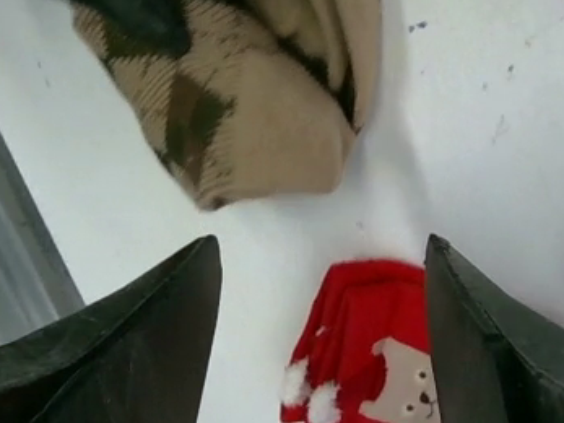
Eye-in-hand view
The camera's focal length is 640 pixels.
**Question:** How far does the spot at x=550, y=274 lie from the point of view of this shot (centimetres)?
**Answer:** 22.0

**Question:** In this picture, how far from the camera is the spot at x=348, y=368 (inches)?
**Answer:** 9.5

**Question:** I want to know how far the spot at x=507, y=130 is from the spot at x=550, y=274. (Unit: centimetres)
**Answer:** 5.4

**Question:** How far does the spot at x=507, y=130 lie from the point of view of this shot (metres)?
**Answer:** 0.206

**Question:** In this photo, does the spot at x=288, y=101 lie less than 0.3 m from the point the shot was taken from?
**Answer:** yes

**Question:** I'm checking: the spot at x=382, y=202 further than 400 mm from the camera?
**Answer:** no

